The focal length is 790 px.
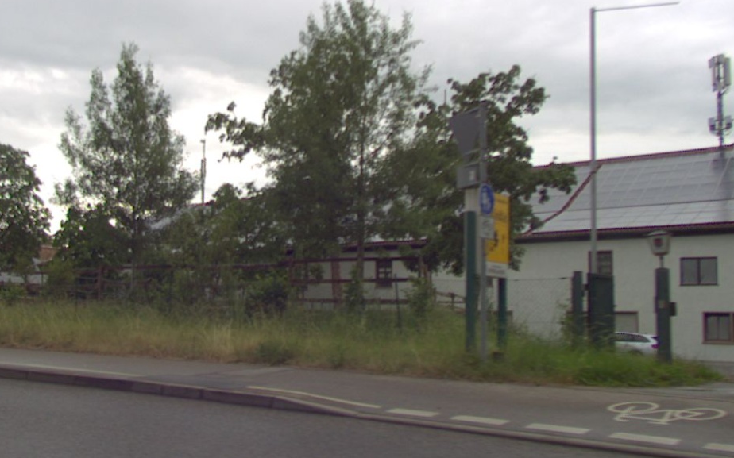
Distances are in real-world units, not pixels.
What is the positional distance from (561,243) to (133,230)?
1235 inches

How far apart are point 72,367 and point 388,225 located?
28.8 feet

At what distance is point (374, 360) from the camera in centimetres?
1193

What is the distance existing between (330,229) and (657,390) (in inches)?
397

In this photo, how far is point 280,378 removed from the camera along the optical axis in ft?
34.7

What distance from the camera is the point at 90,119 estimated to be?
22.2 metres

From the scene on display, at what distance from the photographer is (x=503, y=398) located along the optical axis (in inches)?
355

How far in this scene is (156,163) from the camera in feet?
66.8

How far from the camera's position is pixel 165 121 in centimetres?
2280

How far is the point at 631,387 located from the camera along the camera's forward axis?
10.5m

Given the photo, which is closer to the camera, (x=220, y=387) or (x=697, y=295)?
(x=220, y=387)

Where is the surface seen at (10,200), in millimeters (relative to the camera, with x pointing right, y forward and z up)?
(-27461, 57751, 2288)

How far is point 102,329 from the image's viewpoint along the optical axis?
1477 centimetres

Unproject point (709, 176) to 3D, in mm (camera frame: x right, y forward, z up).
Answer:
(21076, 55607, 3096)

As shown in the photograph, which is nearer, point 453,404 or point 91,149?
point 453,404

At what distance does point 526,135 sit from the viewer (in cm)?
3151

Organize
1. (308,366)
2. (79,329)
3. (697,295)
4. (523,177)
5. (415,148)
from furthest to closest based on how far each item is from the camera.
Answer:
1. (697,295)
2. (523,177)
3. (415,148)
4. (79,329)
5. (308,366)

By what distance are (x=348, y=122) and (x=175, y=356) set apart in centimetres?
753

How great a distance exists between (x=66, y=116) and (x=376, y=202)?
9.71 m

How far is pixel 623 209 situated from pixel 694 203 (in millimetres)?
3765

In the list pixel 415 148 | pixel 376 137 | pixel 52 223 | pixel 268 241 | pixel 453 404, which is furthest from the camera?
pixel 52 223

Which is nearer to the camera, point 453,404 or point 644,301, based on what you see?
point 453,404

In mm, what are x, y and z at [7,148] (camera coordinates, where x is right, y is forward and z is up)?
(-29253, 61056, 6627)
